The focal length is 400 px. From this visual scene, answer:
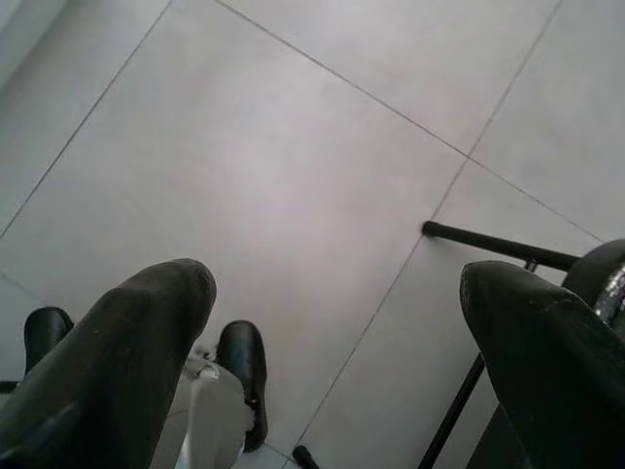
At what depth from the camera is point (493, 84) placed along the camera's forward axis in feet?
2.12

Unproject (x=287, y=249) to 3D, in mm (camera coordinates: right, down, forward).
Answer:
(-39, 30, 607)

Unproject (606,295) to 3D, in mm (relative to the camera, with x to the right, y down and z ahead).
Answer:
(185, 41, 248)

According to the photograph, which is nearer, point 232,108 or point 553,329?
point 553,329

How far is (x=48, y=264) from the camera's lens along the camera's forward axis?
587mm

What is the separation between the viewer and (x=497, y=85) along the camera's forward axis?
0.65 m

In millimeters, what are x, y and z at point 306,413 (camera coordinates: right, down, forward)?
(-10, 281, 605)

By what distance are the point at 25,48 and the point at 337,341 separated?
2.133ft

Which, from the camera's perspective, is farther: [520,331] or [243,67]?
[243,67]

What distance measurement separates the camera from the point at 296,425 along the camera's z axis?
1.981 ft

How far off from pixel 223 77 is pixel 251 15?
0.358 feet

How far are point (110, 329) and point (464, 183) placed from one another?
2.109 feet

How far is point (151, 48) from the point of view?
0.60 meters

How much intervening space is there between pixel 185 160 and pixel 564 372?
0.60 m

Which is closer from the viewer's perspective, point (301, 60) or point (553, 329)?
point (553, 329)

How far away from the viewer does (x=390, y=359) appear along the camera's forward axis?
0.61 metres

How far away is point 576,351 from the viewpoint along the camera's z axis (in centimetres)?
6.1

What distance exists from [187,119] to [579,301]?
1.999 ft

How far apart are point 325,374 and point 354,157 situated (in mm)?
339

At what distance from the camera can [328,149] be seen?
2.020ft

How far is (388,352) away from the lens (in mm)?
614
